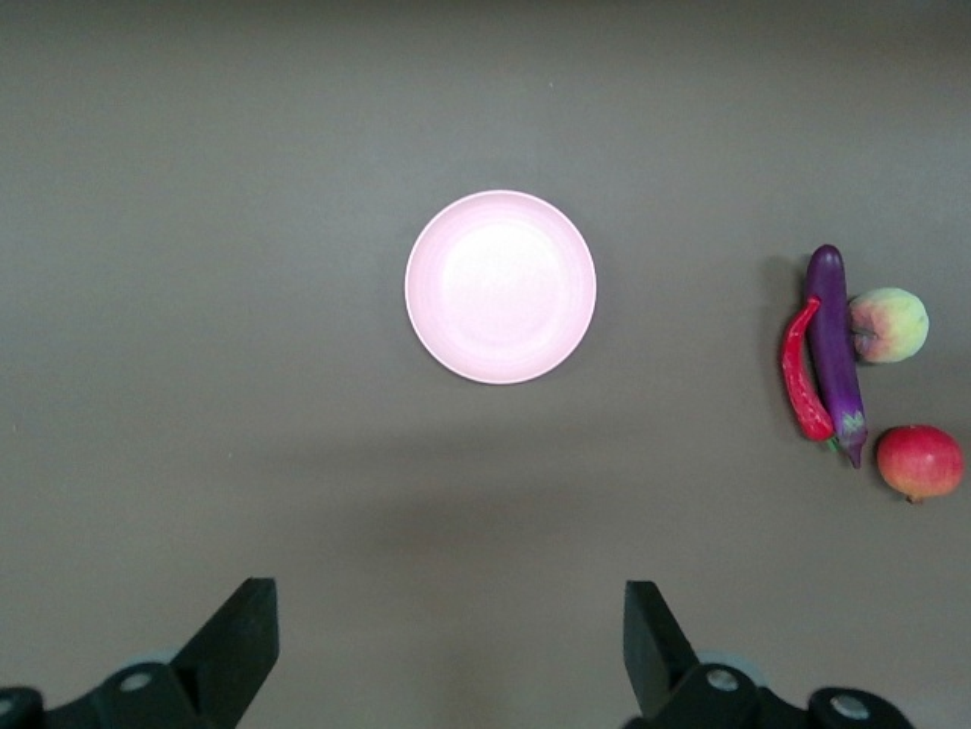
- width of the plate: 19.6 cm
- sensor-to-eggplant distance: 62.3 cm
